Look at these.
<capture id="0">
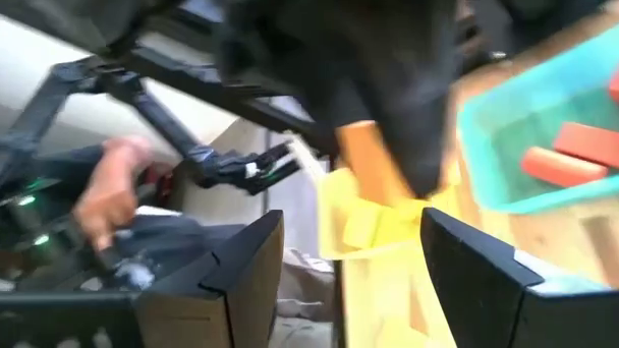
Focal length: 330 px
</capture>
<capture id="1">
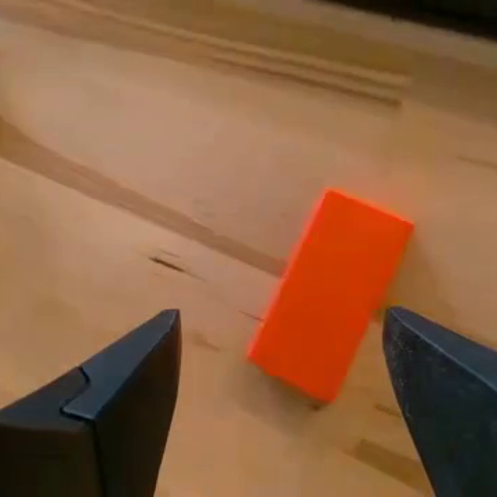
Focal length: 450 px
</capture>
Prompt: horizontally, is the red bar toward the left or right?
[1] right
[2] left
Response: 1

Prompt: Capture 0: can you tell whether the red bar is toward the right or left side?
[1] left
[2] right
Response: 2

